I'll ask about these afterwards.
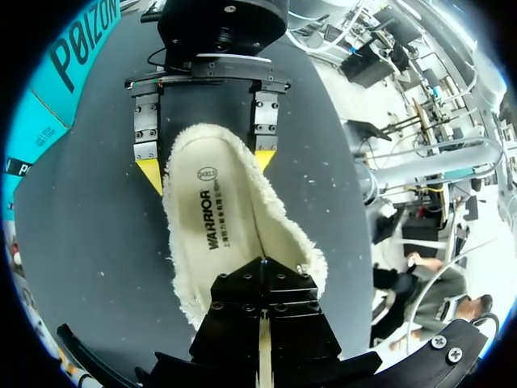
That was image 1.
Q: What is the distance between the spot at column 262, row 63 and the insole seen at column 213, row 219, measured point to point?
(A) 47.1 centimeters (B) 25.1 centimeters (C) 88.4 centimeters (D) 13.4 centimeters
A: D
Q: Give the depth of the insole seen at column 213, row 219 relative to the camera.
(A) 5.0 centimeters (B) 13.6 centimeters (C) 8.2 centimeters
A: B
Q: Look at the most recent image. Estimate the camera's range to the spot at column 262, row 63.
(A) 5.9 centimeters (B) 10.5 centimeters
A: B
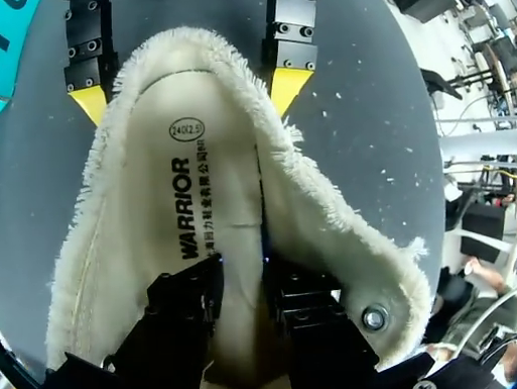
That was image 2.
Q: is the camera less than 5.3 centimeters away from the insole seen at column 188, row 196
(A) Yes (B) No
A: B
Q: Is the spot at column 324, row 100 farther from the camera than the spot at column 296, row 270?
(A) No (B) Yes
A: B
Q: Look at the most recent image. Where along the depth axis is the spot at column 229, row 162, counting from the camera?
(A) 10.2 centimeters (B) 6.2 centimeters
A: A
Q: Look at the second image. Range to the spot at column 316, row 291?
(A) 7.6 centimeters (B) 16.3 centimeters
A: A
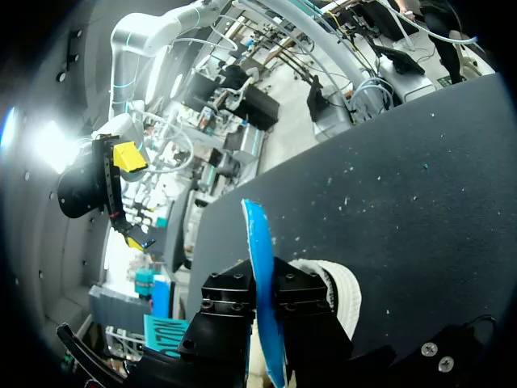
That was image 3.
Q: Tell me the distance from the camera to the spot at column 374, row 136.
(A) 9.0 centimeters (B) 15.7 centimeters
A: B
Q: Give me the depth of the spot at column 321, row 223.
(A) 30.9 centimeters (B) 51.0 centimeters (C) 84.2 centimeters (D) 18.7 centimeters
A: D
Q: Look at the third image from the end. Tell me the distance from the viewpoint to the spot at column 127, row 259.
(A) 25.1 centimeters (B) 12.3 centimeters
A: B
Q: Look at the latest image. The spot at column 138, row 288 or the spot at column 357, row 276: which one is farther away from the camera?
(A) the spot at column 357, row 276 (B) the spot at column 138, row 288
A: B
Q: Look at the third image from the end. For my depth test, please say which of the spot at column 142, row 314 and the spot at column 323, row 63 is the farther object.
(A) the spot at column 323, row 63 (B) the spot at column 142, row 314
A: A
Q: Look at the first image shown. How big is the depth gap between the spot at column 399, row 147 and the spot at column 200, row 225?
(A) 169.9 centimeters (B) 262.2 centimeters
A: A
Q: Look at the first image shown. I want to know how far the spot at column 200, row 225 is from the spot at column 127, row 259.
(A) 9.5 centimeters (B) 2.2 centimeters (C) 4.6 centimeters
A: A
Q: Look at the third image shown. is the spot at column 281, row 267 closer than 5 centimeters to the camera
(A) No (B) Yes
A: A
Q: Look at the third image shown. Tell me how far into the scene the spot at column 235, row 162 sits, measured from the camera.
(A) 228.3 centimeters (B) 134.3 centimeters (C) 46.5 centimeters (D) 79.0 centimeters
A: A
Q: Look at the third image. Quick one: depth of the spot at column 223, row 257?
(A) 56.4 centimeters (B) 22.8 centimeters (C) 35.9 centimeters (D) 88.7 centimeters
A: C
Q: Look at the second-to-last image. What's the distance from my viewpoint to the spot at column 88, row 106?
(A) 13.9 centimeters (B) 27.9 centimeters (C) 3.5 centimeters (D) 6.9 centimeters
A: D
